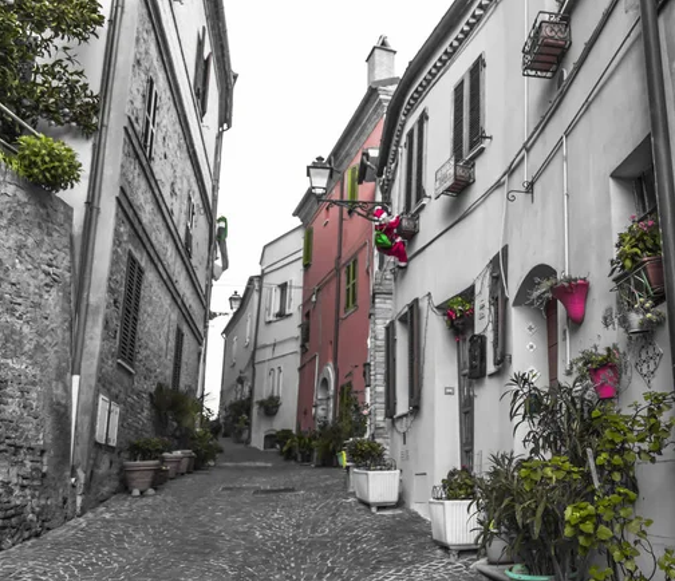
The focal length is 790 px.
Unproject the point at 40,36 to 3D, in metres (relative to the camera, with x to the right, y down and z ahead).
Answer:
(-3.87, -3.31, 10.22)

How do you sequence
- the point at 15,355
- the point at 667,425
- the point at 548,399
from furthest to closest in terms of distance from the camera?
the point at 15,355 > the point at 548,399 > the point at 667,425

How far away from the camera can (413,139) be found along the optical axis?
11965 millimetres

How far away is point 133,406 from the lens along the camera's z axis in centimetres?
1206

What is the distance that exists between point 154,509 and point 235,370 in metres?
25.7

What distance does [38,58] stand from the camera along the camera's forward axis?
10598mm

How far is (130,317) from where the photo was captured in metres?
11.7

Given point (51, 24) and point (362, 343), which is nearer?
point (51, 24)

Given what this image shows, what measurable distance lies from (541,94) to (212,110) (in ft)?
44.9

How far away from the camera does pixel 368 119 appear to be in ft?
66.9

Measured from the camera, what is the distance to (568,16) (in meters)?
6.68

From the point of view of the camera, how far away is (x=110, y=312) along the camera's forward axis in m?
10.4

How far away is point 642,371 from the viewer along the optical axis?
4.84 m

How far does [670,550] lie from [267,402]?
24.2 m

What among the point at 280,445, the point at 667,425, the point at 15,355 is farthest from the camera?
the point at 280,445

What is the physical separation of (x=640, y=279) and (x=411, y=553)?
4022mm

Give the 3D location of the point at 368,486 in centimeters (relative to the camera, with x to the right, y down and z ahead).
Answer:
(41, 255, 1032)

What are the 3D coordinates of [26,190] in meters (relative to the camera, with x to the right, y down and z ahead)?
(-3.37, -1.08, 8.51)

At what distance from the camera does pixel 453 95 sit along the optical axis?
10.2m

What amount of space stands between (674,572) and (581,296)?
2.27 m

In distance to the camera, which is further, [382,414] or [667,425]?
[382,414]

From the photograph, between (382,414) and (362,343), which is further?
(362,343)

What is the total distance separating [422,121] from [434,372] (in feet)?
12.8
